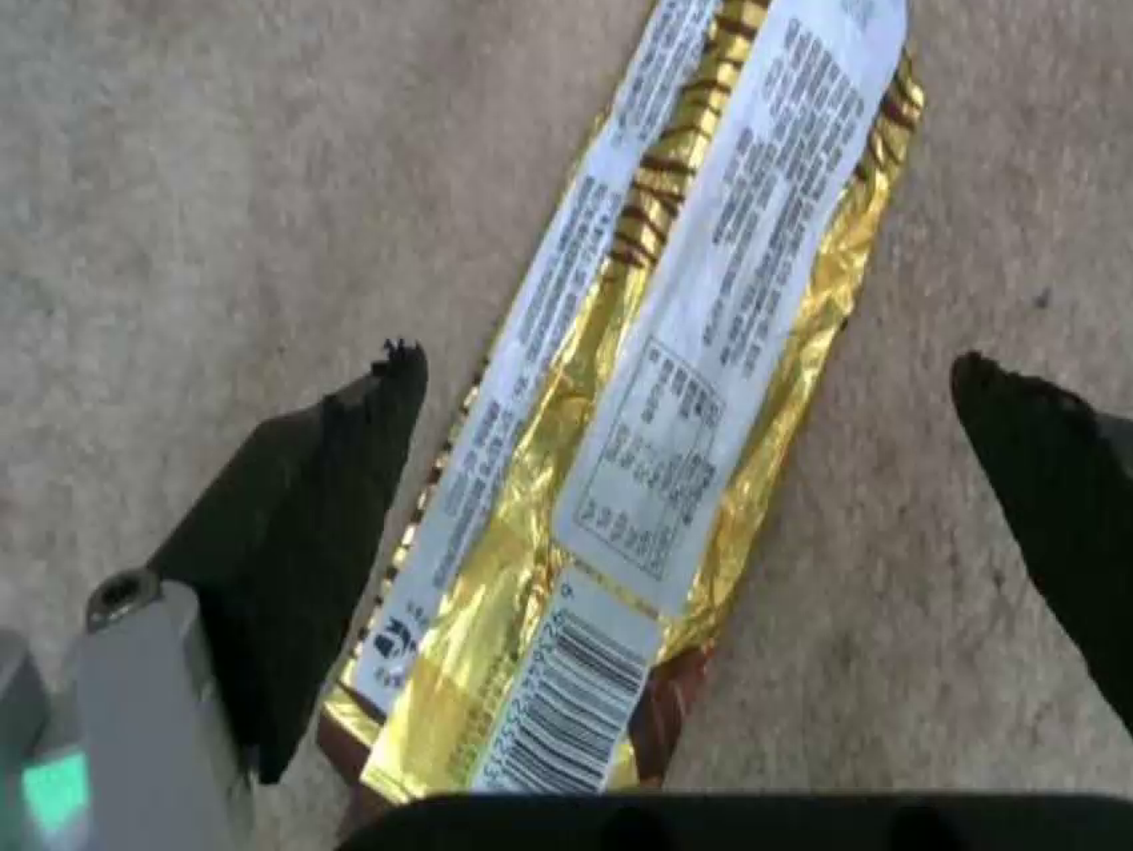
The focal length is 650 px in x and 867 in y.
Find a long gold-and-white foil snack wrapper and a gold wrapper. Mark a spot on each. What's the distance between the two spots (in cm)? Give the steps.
Long gold-and-white foil snack wrapper: pixel (447, 522), depth ≈ 14.3 cm
Gold wrapper: pixel (513, 552), depth ≈ 13.8 cm
Gap in the image plane ≈ 1.6 cm
Depth gap = 14.3 - 13.8 = 0.5 cm
Straight-line distance = sqrt(gap in the image plane^2 + depth gap^2) = sqrt(1.6^2 + 0.5^2) = 1.7 cm
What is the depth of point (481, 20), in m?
0.17
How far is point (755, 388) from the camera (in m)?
0.15
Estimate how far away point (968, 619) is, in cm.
15.7
